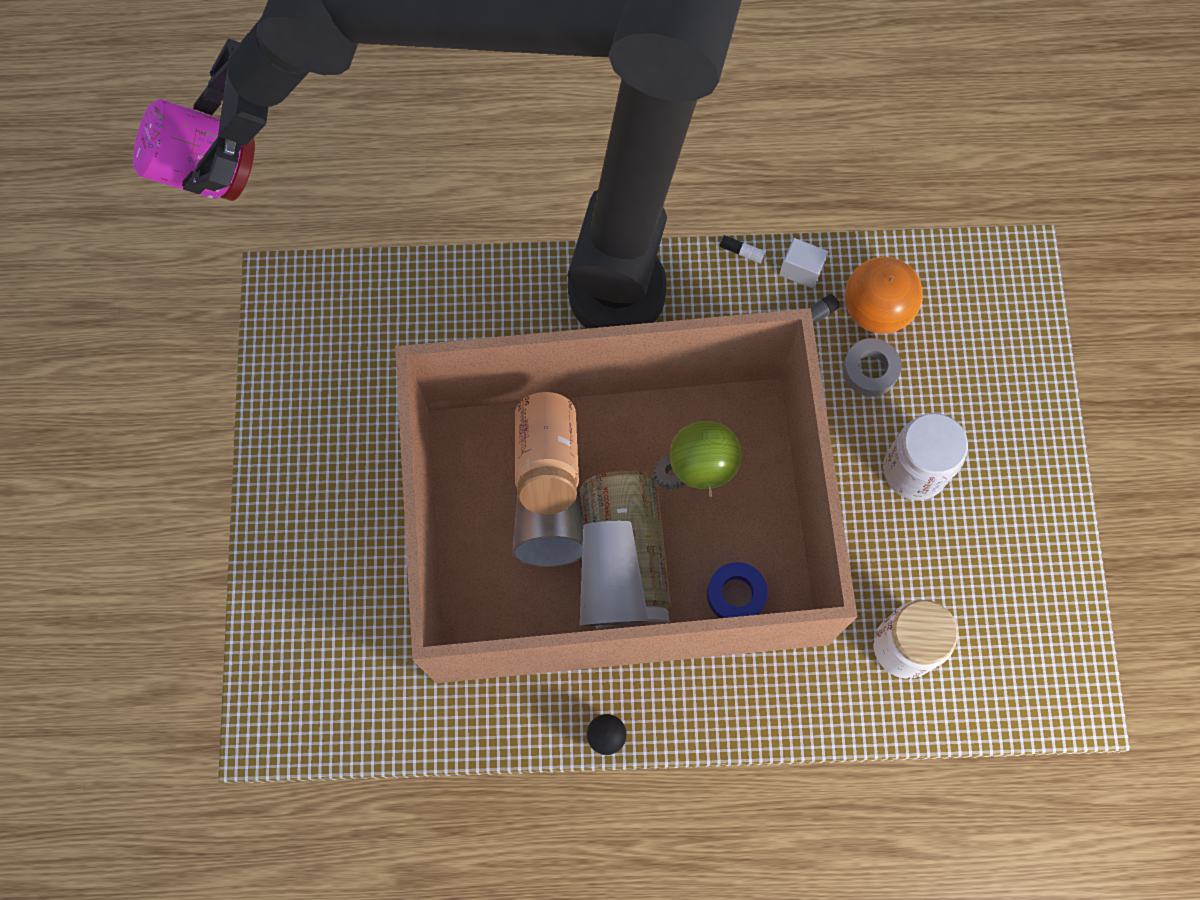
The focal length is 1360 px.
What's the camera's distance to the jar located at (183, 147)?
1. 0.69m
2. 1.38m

2.

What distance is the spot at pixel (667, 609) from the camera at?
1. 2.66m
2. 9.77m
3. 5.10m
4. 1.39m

4.

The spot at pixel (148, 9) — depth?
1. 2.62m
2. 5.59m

1.

